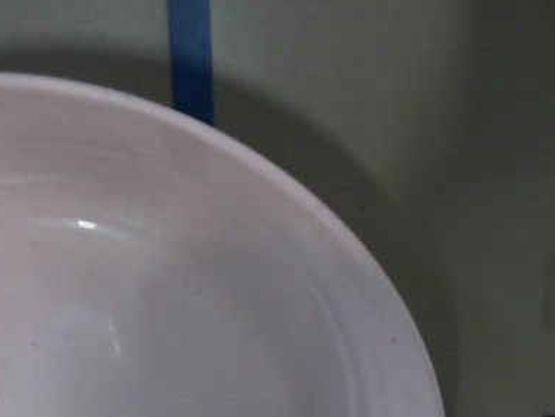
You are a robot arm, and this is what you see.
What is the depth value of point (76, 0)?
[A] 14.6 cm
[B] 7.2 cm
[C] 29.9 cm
[A] 14.6 cm
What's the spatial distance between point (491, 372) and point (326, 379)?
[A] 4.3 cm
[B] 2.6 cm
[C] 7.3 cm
[A] 4.3 cm
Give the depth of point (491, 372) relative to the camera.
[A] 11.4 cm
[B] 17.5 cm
[B] 17.5 cm
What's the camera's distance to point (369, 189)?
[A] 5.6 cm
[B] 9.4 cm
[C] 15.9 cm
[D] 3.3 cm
[C] 15.9 cm
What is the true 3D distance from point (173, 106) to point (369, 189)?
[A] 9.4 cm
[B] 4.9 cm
[B] 4.9 cm
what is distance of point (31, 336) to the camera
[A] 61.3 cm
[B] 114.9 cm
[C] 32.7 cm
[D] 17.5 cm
[D] 17.5 cm
